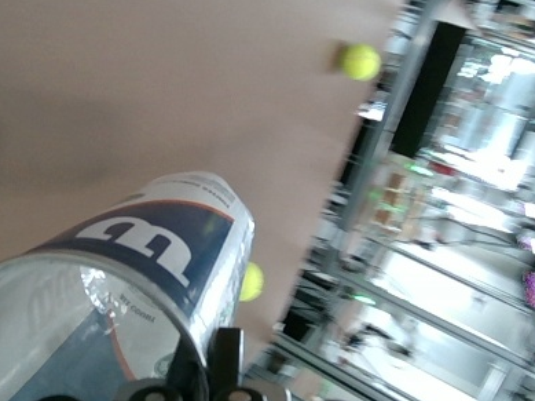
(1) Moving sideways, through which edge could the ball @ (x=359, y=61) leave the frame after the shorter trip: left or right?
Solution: Right
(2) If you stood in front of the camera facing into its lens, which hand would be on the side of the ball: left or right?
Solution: Left
